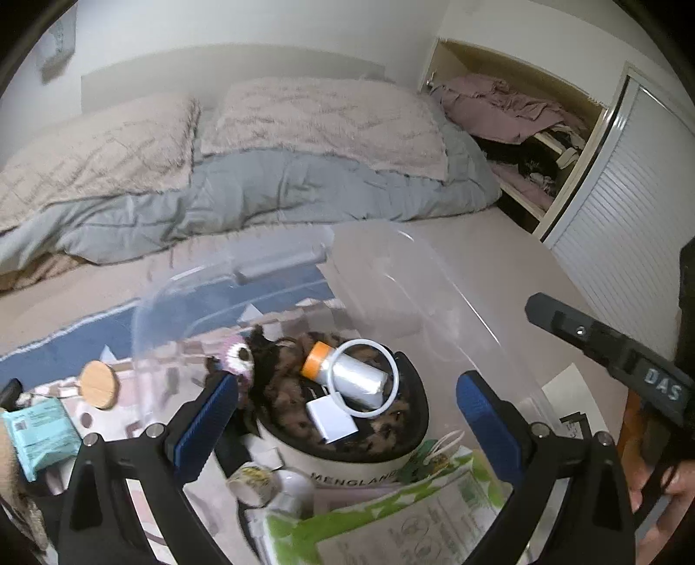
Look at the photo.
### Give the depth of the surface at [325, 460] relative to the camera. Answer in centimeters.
16.5 centimeters

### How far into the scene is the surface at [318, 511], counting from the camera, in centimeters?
15.5 centimeters

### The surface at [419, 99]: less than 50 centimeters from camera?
no

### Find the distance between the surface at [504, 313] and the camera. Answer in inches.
20.3 inches

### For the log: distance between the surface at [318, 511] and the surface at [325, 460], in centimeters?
4.8 centimeters

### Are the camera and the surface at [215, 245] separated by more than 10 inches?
yes

